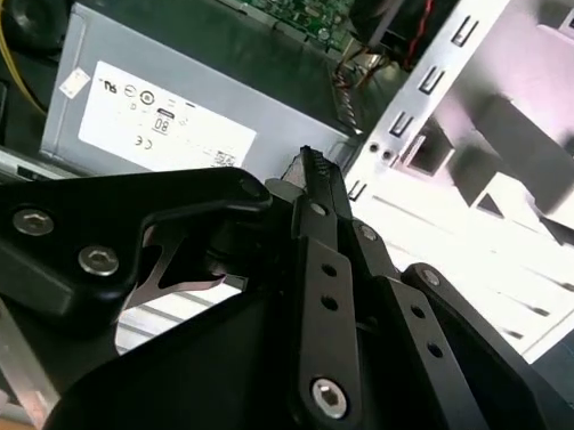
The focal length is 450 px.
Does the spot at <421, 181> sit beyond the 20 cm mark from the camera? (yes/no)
yes
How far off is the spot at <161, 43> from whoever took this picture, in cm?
about 19.4 cm
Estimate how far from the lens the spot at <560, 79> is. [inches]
about 13.5 in
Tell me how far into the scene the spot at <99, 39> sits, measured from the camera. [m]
about 0.193 m
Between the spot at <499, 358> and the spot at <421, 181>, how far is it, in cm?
about 31.7 cm
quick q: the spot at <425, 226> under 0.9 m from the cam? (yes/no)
yes
